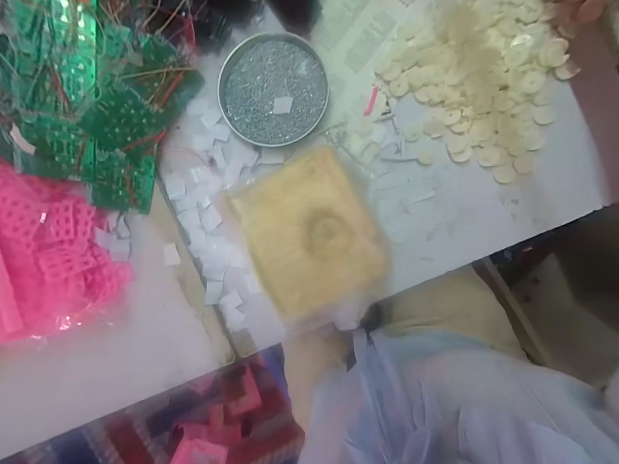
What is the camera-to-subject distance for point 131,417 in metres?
1.076

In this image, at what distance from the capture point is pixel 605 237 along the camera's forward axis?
65.3cm

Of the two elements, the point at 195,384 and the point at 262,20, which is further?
the point at 195,384

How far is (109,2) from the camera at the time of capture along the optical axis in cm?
31.8

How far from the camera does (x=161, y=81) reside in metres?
0.345

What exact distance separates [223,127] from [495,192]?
35.9 cm

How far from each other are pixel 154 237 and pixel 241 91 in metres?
0.224

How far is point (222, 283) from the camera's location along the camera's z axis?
15.00 inches

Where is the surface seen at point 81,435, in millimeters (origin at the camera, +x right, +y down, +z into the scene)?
(-738, 660, 909)

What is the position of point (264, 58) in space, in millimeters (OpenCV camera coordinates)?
(-56, -217, 350)

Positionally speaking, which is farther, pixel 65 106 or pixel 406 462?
pixel 65 106

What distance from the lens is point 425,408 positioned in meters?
0.246

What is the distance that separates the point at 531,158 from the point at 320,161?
0.257 m

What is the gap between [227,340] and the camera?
37.5cm

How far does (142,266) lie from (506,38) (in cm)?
53.9

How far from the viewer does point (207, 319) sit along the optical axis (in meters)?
0.376

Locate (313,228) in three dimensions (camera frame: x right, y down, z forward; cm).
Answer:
(0.5, -0.4, 35.0)

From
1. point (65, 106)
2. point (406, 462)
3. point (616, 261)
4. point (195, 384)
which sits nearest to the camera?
point (406, 462)

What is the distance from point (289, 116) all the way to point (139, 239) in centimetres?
26.1

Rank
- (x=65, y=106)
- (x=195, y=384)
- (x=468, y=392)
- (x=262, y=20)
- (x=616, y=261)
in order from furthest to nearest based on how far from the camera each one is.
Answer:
(x=195, y=384)
(x=616, y=261)
(x=262, y=20)
(x=65, y=106)
(x=468, y=392)

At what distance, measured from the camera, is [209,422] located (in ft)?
3.502

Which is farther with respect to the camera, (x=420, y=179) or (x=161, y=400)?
(x=161, y=400)

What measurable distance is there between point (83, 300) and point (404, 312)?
0.439 metres
